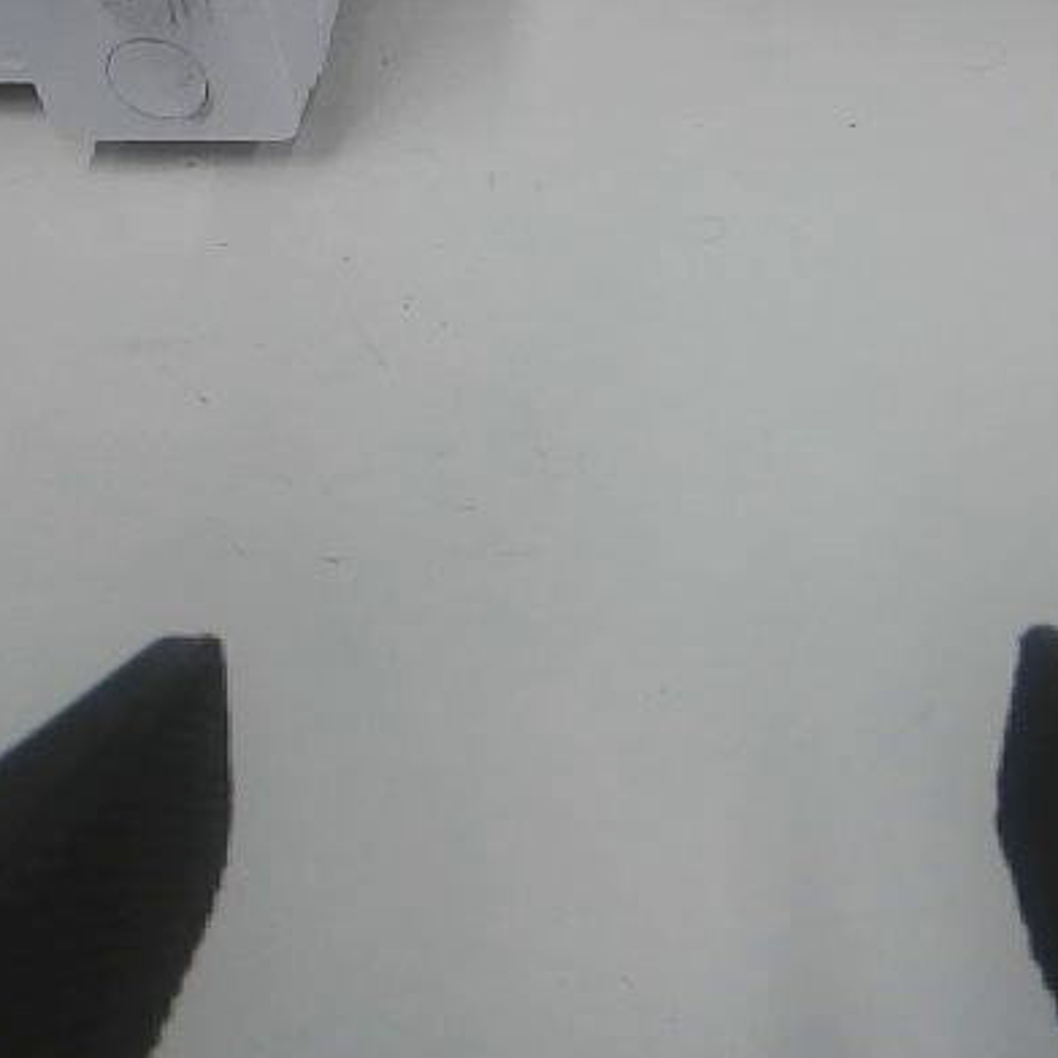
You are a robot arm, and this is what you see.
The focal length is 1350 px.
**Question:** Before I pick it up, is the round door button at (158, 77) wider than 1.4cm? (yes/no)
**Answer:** Yes

